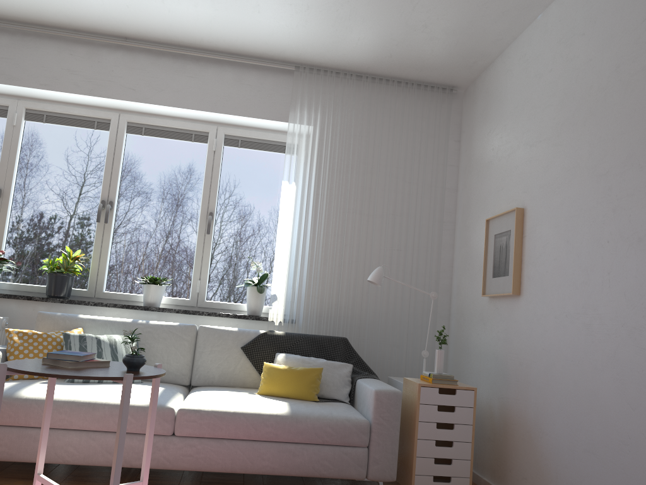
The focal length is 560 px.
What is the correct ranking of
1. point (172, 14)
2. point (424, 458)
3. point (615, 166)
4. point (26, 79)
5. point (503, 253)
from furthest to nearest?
point (26, 79) → point (172, 14) → point (503, 253) → point (424, 458) → point (615, 166)

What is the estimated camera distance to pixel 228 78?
4331 millimetres

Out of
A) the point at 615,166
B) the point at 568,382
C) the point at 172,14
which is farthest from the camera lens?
the point at 172,14

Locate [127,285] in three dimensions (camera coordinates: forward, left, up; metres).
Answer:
(4.30, 1.51, -0.25)

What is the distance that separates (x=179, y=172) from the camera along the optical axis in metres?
4.45

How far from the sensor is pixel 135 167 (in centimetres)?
441

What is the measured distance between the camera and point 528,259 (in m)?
3.24

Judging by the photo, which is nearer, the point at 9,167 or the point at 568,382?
the point at 568,382

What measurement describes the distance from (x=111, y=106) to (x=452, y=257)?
291 centimetres

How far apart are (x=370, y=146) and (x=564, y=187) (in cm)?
175

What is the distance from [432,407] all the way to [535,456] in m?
0.58

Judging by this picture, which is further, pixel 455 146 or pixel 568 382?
pixel 455 146

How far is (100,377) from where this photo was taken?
2.03 metres

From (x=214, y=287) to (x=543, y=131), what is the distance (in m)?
2.61

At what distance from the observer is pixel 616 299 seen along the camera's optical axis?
8.01ft

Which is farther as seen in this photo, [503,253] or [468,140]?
[468,140]

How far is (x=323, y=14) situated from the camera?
3.63 m

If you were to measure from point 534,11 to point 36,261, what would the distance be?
12.7 ft

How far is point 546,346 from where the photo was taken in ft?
9.71

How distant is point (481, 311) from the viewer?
382 centimetres

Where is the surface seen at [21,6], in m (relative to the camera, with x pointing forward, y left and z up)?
(3.87, 2.08, 1.70)

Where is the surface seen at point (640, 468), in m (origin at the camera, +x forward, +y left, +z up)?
(2.20, -1.25, -0.85)

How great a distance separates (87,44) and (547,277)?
11.9 ft
